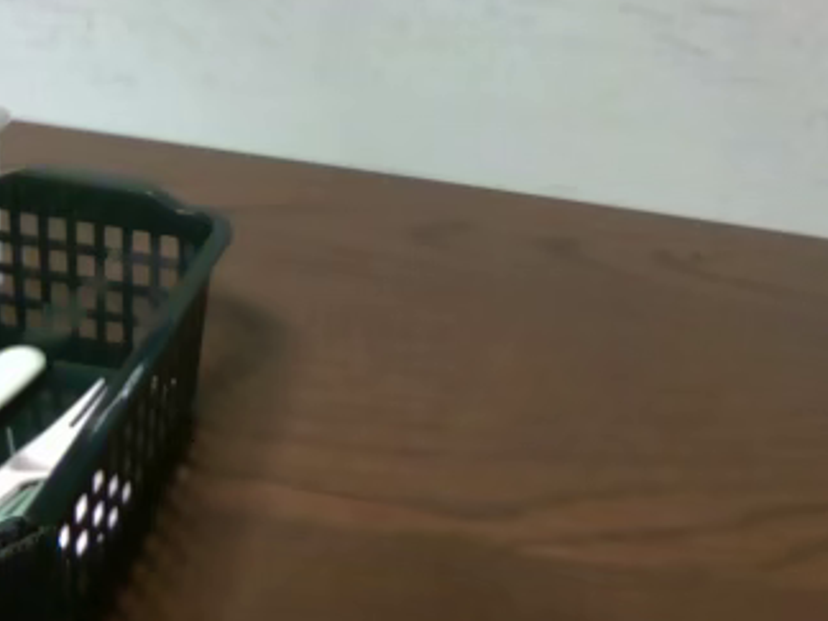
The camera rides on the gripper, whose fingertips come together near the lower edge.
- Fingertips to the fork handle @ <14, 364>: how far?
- about 32.3 cm
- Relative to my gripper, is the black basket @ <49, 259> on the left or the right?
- left
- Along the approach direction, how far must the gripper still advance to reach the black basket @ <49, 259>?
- about 26.3 cm
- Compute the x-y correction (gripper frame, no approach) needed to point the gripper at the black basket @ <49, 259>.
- left: 17.7 cm, then down: 6.6 cm
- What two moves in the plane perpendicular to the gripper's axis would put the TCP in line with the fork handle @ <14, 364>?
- left: 18.9 cm, then down: 10.5 cm
